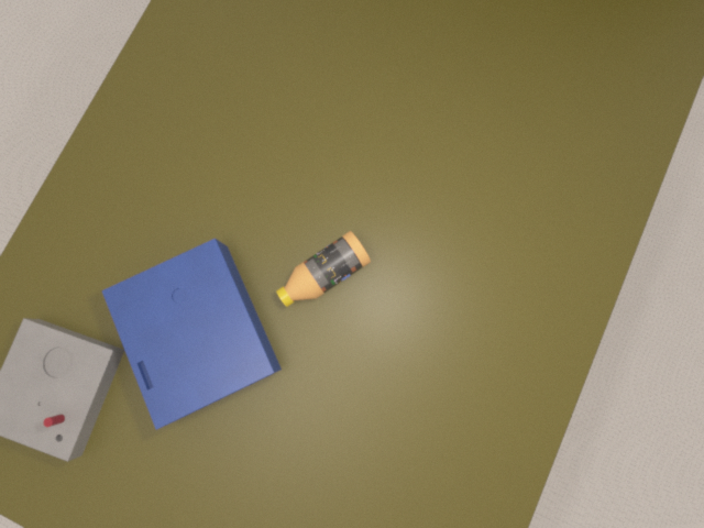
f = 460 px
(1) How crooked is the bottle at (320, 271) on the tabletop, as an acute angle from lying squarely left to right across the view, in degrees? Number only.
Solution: 34
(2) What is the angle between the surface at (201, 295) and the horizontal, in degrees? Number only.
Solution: 0
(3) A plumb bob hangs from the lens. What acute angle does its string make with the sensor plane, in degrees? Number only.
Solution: 81
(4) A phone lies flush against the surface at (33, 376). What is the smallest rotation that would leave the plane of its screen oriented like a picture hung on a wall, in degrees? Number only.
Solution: 90
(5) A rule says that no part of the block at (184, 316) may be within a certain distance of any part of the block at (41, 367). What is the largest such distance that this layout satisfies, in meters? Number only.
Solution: 0.030
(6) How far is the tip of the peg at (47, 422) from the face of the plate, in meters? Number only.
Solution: 0.029
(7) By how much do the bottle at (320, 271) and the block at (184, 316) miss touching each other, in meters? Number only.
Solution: 0.047
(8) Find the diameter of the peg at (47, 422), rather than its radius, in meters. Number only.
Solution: 0.013
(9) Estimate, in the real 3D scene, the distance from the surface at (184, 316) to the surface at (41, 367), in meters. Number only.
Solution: 0.241
